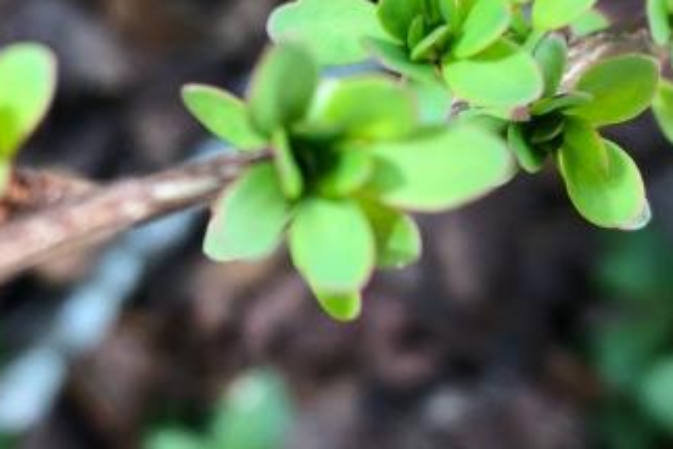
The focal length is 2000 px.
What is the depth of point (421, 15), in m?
0.151
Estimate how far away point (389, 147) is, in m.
0.134
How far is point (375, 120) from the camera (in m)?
0.134
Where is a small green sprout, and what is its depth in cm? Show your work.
Position in the image: (337, 170)
Edges: (191, 111), (500, 182)
Span in pixels = sqrt((500 - 191)^2 + (182 - 111)^2) = 317 px
True span ≈ 2.1 cm
Depth = focal length * true span / span in pixels = 2000 * 2.1 / 317 = 13.2 cm
